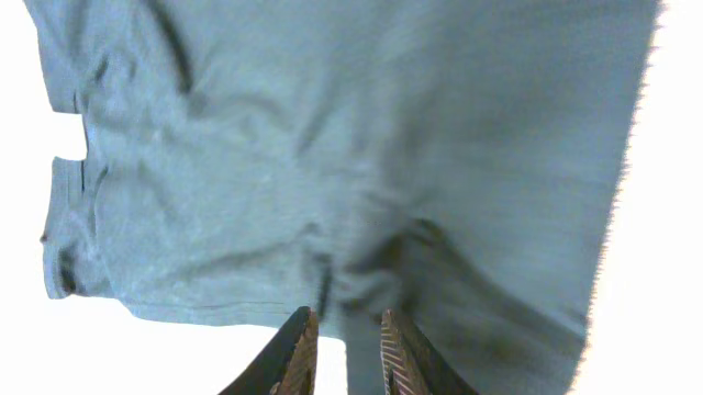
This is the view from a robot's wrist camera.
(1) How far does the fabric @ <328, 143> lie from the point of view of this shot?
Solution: approximately 21.0 centimeters
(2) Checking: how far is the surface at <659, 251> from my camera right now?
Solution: approximately 17.7 centimeters
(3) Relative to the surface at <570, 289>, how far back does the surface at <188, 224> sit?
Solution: approximately 5.6 centimeters
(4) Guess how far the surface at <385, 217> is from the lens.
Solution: approximately 20.2 centimeters
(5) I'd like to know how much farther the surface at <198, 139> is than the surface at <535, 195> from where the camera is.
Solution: approximately 4.2 centimeters
